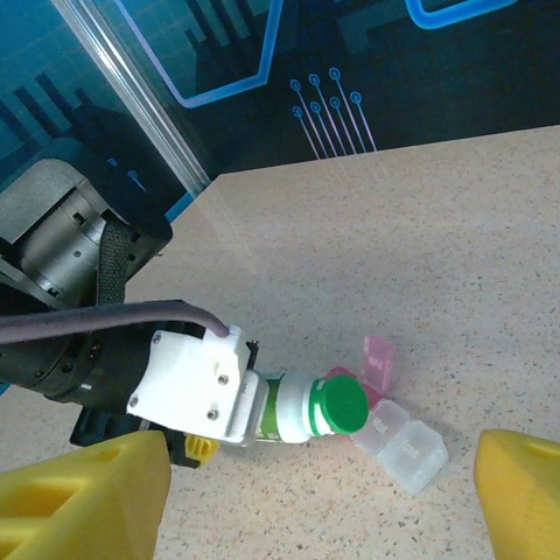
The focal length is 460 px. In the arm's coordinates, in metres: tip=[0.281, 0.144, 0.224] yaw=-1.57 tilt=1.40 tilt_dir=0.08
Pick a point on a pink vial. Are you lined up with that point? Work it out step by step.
Pink vial: at (379, 359)
Spot straight below the gripper: below the image
Gap right in the image ≈ -0.034 m
Gap up in the image ≈ 0.210 m
Image right, in the arm's axes = (cos(yaw), sin(yaw)) = (cos(-1.57), sin(-1.57)) = (0.001, -1.000)
Image up, in the arm's axes = (-sin(yaw), cos(yaw)) = (1.000, 0.001)
Move = gap right × image right + gap up × image up = -0.034 × (0.001, -1.000) + 0.210 × (1.000, 0.001) = (0.210, 0.034) m
New position = tip + move = (0.281, 0.144) + (0.210, 0.034) = (0.491, 0.178) m
Length of the move = √(0.210² + 0.034²) = 0.213 m
Lined up (within 0.02 m)? 0.213 ≥ 0.02, so no
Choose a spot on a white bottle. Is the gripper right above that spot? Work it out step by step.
White bottle: at (289, 411)
Spot straight below the gripper: below the image
Gap right in the image ≈ -0.074 m
Gap up in the image ≈ 0.118 m
Image right, in the arm's axes = (cos(yaw), sin(yaw)) = (cos(-1.57), sin(-1.57)) = (0.001, -1.000)
Image up, in the arm's axes = (-sin(yaw), cos(yaw)) = (1.000, 0.001)
Move = gap right × image right + gap up × image up = -0.074 × (0.001, -1.000) + 0.118 × (1.000, 0.001) = (0.118, 0.074) m
New position = tip + move = (0.281, 0.144) + (0.118, 0.074) = (0.399, 0.218) m
Length of the move = √(0.118² + 0.074²) = 0.139 m
Lined up (within 0.02 m)? 0.139 ≥ 0.02, so no
